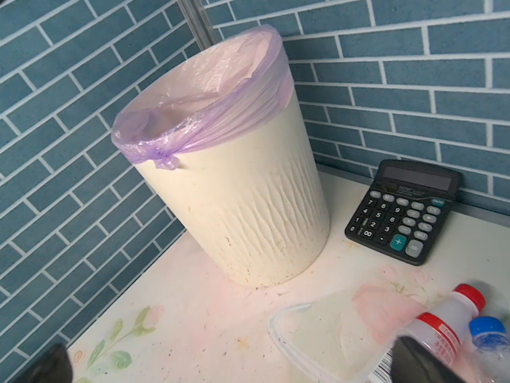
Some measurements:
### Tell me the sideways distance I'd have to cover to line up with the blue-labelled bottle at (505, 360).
Right 28.5 cm

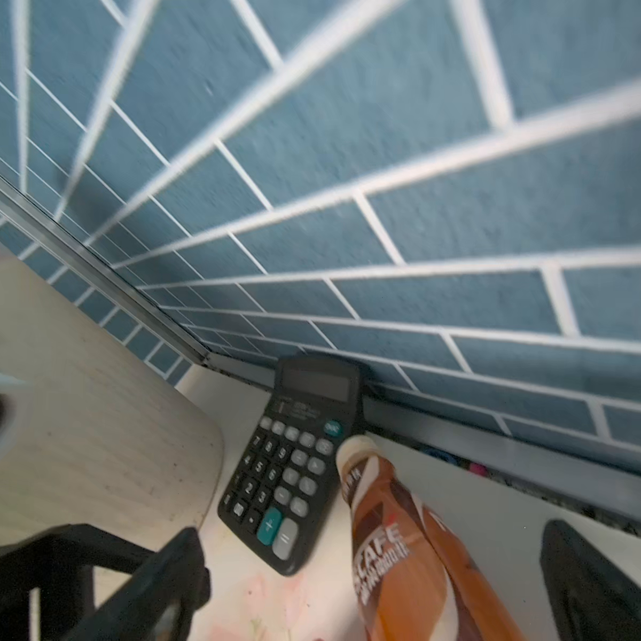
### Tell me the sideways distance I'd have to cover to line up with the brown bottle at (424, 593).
Right 2.4 cm

